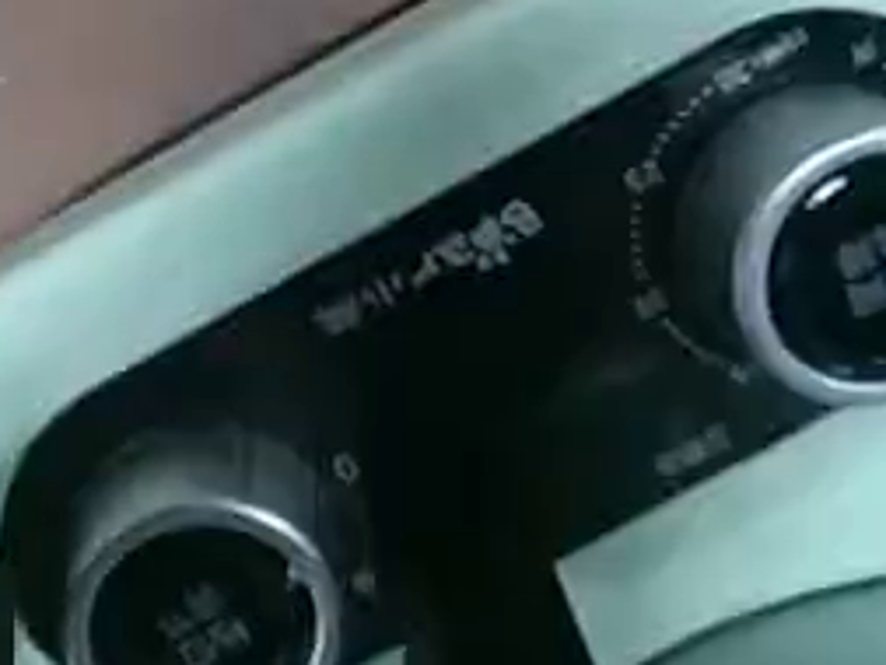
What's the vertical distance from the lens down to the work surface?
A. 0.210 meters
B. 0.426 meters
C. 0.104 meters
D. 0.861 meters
A. 0.210 meters
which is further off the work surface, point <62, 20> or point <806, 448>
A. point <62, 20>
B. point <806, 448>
B. point <806, 448>
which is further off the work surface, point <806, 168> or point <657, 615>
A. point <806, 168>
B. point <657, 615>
A. point <806, 168>
